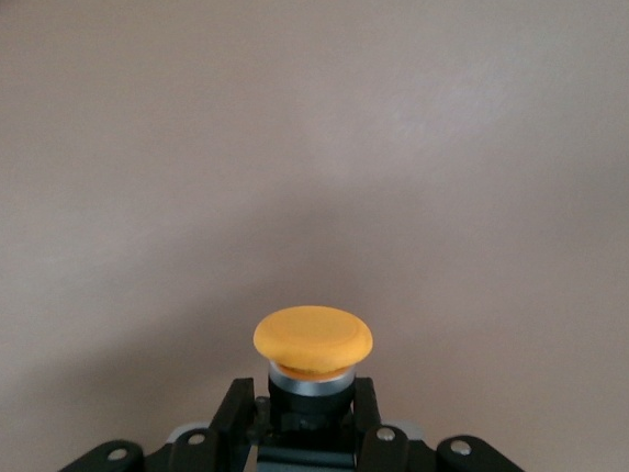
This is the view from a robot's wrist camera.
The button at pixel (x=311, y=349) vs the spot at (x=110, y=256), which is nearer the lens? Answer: the button at pixel (x=311, y=349)
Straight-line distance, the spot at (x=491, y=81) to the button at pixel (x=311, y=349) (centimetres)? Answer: 34.3 centimetres
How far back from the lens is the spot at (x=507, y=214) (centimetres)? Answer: 40.0 centimetres
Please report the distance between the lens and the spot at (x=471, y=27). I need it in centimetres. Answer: 37.7 centimetres
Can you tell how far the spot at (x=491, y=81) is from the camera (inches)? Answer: 15.0 inches
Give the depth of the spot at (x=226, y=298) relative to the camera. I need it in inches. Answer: 17.6 inches
